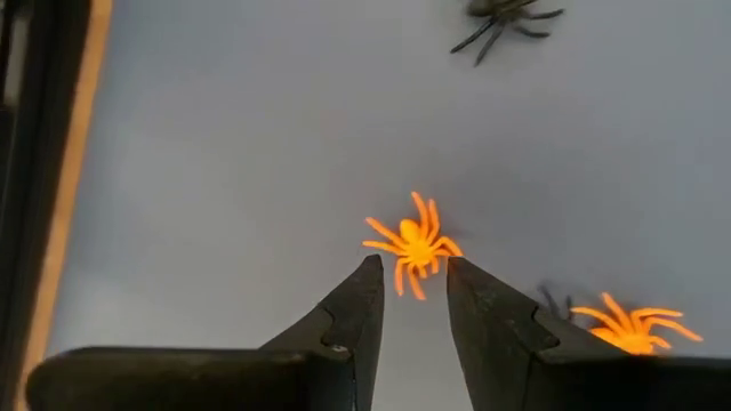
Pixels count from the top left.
Okay, the spot at pixel (19, 217) versus the spot at pixel (505, 148): which one's closer to the camera? -> the spot at pixel (505, 148)
Okay, the spot at pixel (203, 113) versus the spot at pixel (647, 238): which one's closer to the camera? -> the spot at pixel (647, 238)
Okay, the spot at pixel (620, 283) versus the spot at pixel (102, 206): which one's closer to the camera? -> the spot at pixel (620, 283)
In the actual world, the spot at pixel (19, 217) is how far from the spot at pixel (620, 283) in mm? Roughly is fine. Write numbers in words. -> two hundred thirty-six millimetres
What's the camera depth reading for the spot at pixel (572, 130) in mm? Roughly is fine. Write numbers in words. -> one hundred twelve millimetres
